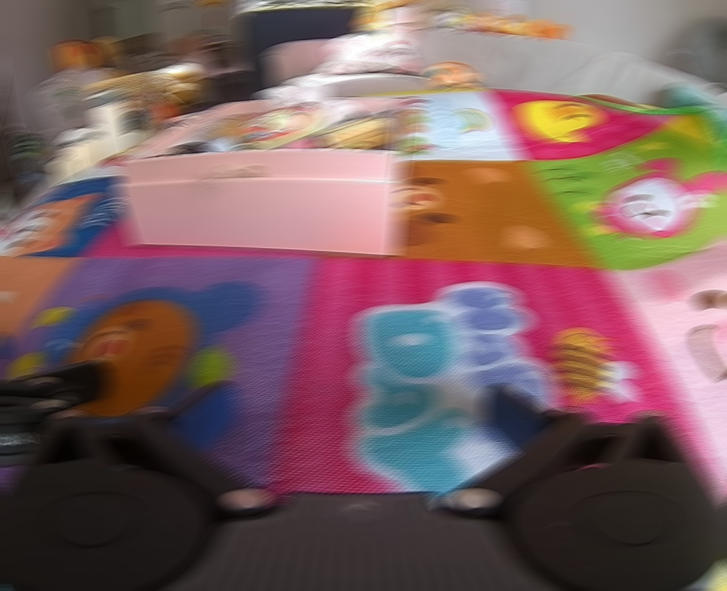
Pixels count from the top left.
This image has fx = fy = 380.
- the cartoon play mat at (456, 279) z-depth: 22.3cm
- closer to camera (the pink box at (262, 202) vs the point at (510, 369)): The point at (510, 369)
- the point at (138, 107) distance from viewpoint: 75.1cm
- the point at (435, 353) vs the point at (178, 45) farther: The point at (178, 45)
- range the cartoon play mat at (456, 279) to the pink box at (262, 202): 12.7cm
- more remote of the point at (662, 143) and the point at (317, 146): The point at (662, 143)
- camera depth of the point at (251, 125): 26.3cm
